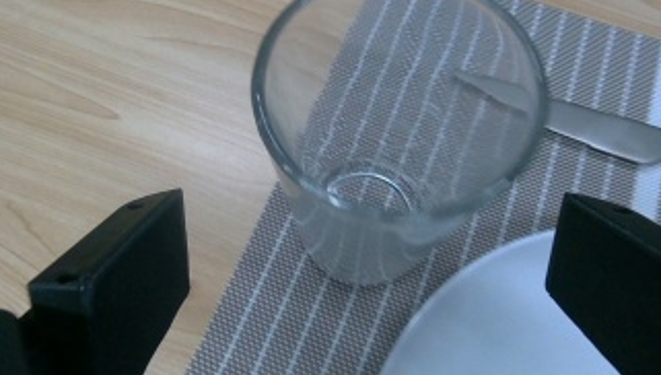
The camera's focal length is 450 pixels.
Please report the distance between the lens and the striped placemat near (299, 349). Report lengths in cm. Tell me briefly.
Measured from the camera, the striped placemat near (299, 349) is 18.0 cm away.

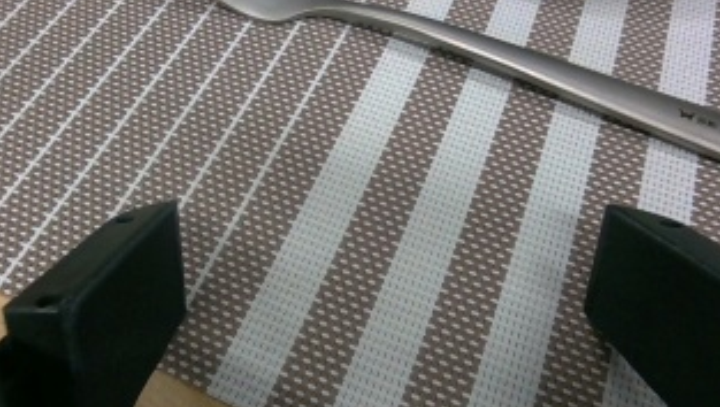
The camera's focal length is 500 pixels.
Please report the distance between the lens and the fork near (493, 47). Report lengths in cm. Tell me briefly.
Measured from the camera, the fork near (493, 47) is 12.9 cm away.

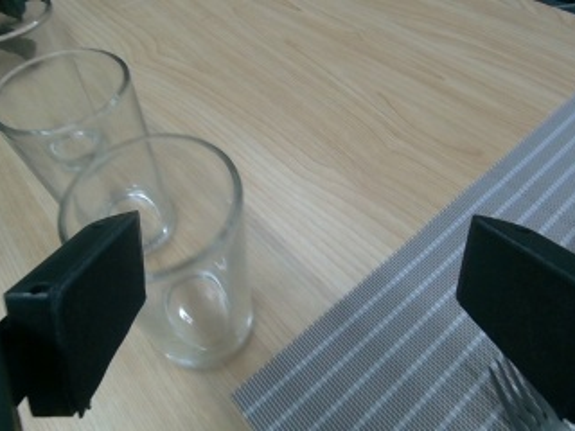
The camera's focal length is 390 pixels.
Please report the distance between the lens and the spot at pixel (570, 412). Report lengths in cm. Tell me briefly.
Measured from the camera, the spot at pixel (570, 412) is 7.0 cm away.

